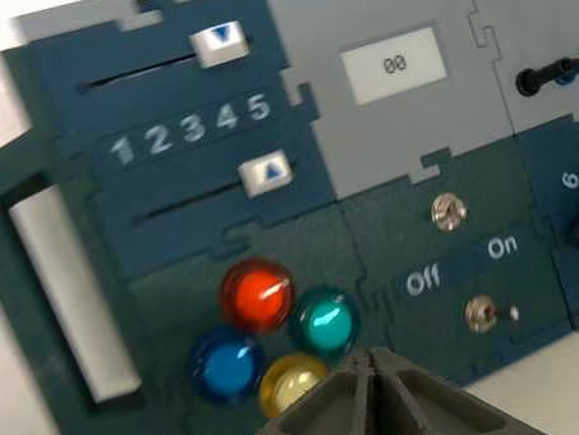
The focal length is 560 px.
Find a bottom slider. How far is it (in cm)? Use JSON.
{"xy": [267, 173], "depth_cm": 23.3}
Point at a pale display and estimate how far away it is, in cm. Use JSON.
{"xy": [395, 67], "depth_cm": 26.0}
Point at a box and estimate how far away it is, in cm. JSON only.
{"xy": [432, 160], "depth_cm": 26.7}
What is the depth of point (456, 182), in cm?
27.1
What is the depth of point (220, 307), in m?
0.239
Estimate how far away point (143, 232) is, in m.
0.229
